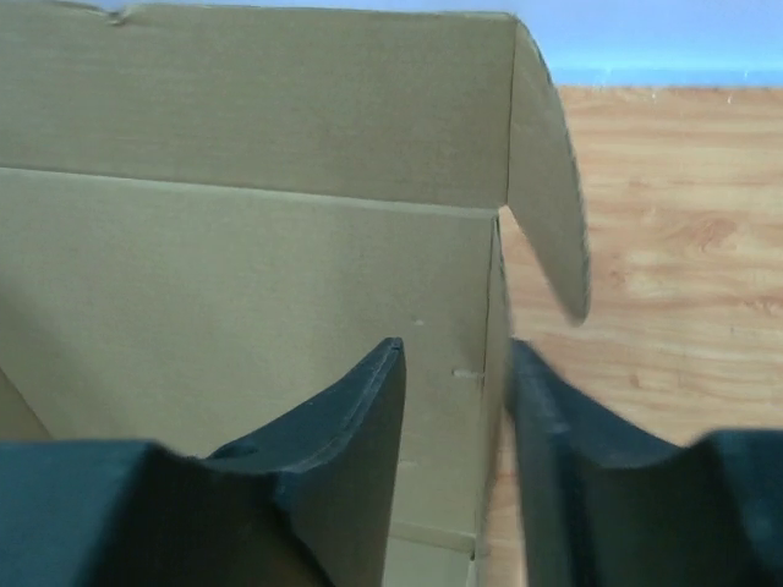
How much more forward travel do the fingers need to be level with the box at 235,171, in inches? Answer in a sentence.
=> The forward distance from the fingertips along the gripper's pointing direction to the box at 235,171 is 2 in.
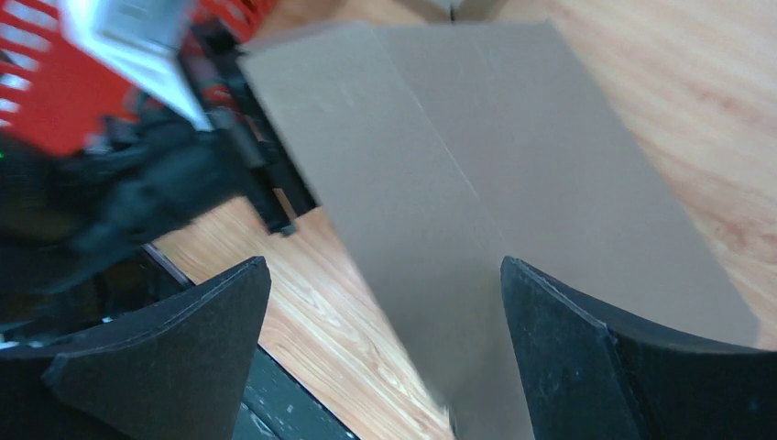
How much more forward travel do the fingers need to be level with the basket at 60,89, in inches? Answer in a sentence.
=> The forward distance from the fingertips along the gripper's pointing direction to the basket at 60,89 is 7 in.
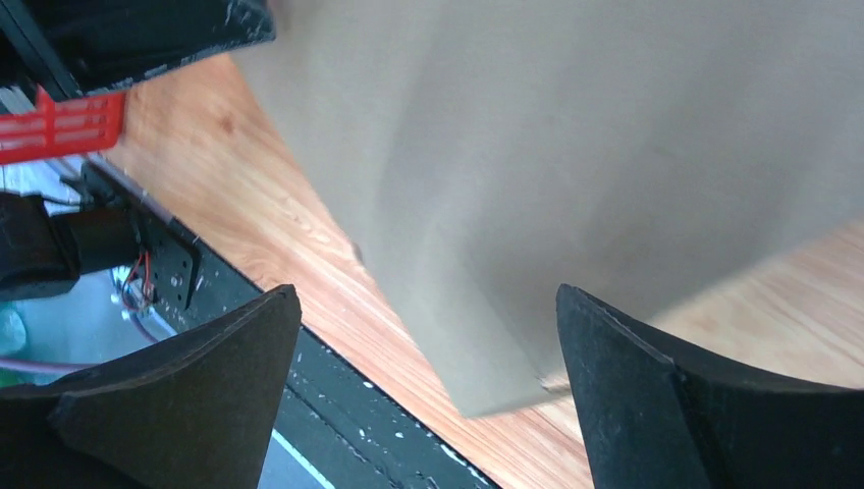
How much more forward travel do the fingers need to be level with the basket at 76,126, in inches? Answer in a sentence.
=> The forward distance from the fingertips along the gripper's pointing direction to the basket at 76,126 is 10 in.
